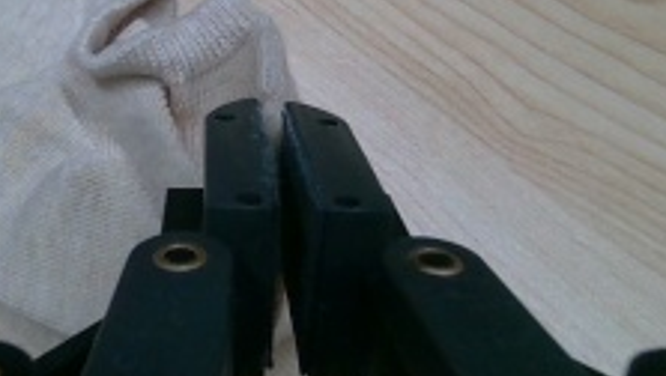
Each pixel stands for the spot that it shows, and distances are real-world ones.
The spot at pixel column 46, row 34 and the spot at pixel column 117, row 117 sit about 3.6 centimetres from each other.
The spot at pixel column 368, row 52 and the spot at pixel column 362, row 338 sit about 10.7 centimetres from each other.
The spot at pixel column 61, row 88 and the spot at pixel column 109, row 91 sit about 1.1 centimetres from each other.
